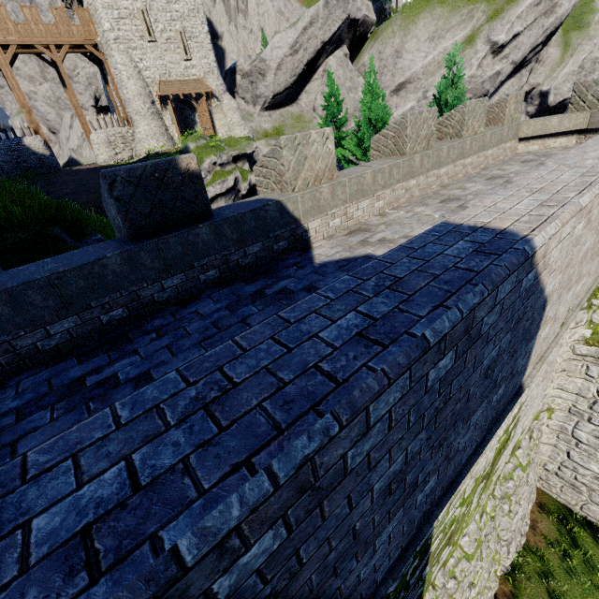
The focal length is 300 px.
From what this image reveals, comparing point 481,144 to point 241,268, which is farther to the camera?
point 481,144

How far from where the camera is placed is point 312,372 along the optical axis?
1614 mm

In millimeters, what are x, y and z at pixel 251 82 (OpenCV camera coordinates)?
(-6392, -28734, 39719)

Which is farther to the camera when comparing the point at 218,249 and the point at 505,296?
the point at 218,249

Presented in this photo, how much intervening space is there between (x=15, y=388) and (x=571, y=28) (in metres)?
69.0

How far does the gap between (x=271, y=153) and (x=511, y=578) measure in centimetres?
1769

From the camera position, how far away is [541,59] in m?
41.6

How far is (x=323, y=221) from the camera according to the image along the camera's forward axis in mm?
6309

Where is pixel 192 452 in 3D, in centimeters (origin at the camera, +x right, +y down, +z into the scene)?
(-47, 67, 130)

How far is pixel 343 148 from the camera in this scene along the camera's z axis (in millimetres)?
38219

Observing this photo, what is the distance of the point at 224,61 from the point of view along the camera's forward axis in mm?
52406

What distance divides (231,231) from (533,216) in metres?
4.06

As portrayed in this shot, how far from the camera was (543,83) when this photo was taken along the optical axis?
42.3 meters

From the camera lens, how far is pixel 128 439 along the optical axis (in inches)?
55.6

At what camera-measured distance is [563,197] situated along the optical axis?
3.41 meters

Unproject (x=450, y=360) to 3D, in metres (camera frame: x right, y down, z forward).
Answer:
(1.04, 0.42, 2.06)

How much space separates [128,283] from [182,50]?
36.4 m

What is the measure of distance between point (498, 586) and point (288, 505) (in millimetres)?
16898

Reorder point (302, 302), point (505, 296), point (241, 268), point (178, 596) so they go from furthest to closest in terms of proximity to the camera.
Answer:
1. point (241, 268)
2. point (505, 296)
3. point (302, 302)
4. point (178, 596)

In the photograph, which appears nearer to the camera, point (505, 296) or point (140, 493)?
point (140, 493)

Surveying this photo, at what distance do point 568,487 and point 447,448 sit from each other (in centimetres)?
1669

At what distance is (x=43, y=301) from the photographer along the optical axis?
3.74m

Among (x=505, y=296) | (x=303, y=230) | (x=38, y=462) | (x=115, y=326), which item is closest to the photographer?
(x=38, y=462)
